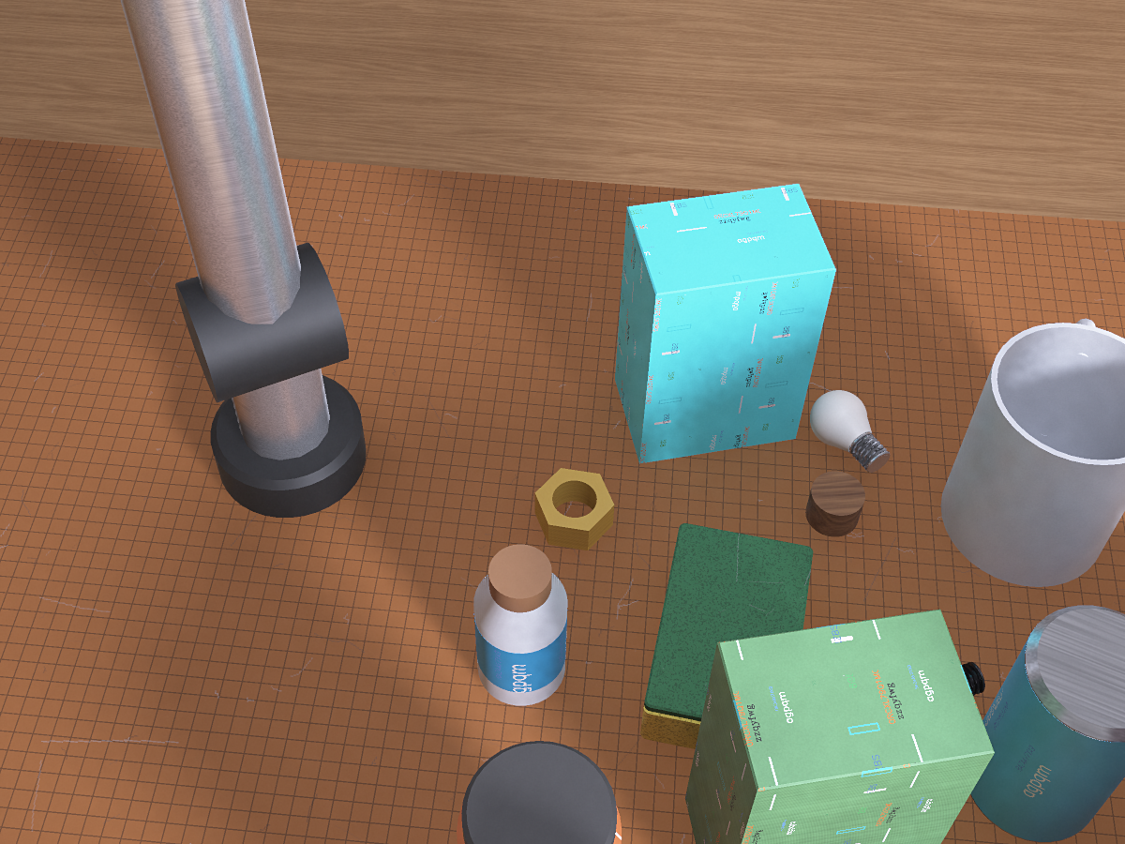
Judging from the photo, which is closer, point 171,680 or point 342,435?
point 171,680

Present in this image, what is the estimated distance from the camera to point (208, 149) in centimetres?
63.7

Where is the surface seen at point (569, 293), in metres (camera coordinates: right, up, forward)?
(0.004, 0.082, 0.925)

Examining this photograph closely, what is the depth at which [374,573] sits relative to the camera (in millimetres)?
798

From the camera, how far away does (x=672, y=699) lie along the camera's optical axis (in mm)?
713

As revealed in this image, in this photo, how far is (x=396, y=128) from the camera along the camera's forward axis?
2107 millimetres

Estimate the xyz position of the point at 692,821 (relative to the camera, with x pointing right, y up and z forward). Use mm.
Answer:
(63, -194, 710)

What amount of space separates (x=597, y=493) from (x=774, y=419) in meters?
0.114

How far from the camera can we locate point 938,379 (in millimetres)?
887

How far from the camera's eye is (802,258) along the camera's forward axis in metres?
0.746

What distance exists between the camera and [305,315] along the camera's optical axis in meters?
0.722

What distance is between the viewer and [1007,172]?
207.2 cm

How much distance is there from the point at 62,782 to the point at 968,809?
0.448 meters

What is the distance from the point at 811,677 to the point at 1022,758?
0.141 metres

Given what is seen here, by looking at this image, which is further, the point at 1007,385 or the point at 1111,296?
the point at 1111,296

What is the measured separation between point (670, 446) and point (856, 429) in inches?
4.16
